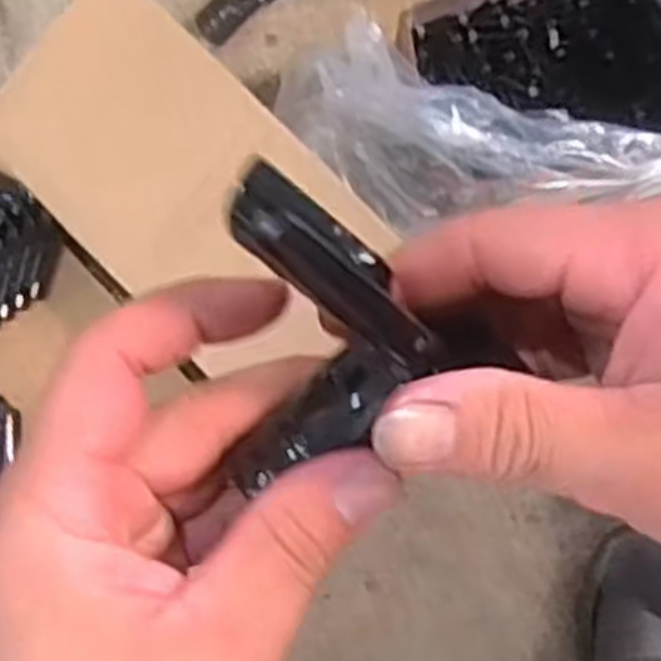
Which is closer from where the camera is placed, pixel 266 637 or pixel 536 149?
pixel 266 637

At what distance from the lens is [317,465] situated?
0.802 feet

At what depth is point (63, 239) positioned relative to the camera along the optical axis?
62.2 cm

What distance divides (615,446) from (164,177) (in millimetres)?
423

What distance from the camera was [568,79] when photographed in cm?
75.8

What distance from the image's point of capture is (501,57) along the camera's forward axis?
2.439 ft

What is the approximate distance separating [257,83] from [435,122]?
0.685 ft

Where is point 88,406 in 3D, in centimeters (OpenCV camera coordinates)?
(-5.6, 1.7, 23.1)

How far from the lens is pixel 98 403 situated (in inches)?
9.14

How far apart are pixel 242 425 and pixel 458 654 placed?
45.6 centimetres

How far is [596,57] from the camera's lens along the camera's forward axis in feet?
2.486

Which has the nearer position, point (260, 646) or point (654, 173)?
point (260, 646)

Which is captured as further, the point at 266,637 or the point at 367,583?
the point at 367,583

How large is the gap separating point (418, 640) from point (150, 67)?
1.313 ft

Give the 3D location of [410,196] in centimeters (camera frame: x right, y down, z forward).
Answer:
(5.1, -8.5, 66.1)

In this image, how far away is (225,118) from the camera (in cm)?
59.0

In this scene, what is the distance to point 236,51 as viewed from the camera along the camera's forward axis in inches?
31.33

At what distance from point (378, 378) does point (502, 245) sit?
0.146 ft

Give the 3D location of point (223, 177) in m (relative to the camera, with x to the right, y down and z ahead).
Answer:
(-0.063, -0.089, 0.596)

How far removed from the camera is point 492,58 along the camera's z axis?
0.742 meters

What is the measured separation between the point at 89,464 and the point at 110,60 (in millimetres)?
408
